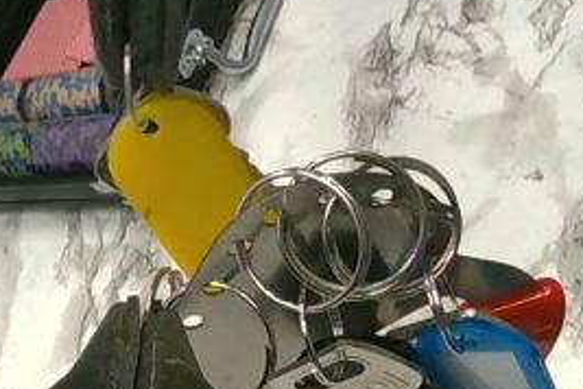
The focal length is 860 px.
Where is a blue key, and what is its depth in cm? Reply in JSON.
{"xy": [498, 385], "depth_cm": 15.5}
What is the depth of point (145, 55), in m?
0.142
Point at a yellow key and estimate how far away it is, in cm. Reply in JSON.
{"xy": [180, 169], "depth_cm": 15.5}
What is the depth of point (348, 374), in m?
0.153
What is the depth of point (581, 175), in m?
0.381
